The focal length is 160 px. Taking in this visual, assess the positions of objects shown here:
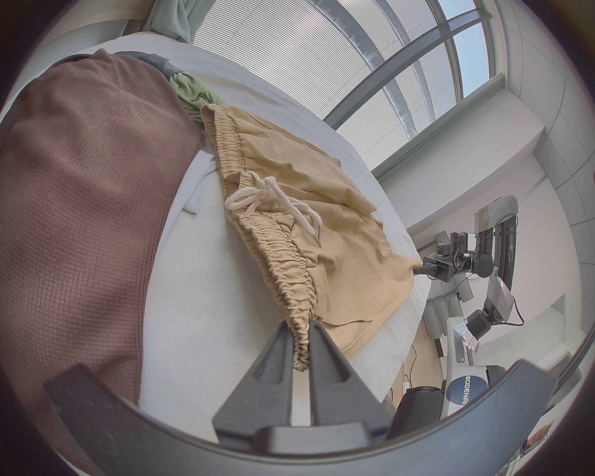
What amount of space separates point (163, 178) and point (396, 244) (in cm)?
66.9

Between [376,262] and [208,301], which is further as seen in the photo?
[376,262]

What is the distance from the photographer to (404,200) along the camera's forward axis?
1785mm

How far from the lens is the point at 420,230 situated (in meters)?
2.00

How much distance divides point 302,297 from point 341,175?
0.41 meters

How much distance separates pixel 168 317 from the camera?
0.267 feet

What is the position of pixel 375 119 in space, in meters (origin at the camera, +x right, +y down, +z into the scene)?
(0.767, -1.182, 1.260)

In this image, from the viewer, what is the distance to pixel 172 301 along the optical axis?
0.290 ft

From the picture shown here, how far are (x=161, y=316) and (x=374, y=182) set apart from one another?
1215 mm

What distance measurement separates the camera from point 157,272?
0.09m

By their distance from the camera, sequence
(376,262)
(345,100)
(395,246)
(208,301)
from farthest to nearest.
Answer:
(345,100)
(395,246)
(376,262)
(208,301)

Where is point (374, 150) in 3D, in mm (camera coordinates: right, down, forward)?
(897, -1031, 1625)

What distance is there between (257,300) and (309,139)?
52.0 cm

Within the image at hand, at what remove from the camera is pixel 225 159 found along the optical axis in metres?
0.16

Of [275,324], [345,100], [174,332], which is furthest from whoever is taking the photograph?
[345,100]

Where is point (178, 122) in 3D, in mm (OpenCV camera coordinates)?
(-140, -138, 136)

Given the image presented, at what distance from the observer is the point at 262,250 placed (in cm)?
10.4

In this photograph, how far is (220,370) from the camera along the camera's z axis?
0.277 ft

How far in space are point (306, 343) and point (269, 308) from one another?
7.3 centimetres

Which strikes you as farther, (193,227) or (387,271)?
(387,271)

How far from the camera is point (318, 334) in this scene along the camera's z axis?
7.2 cm

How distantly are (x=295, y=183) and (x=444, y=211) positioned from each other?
7.784ft

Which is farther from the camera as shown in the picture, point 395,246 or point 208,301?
point 395,246
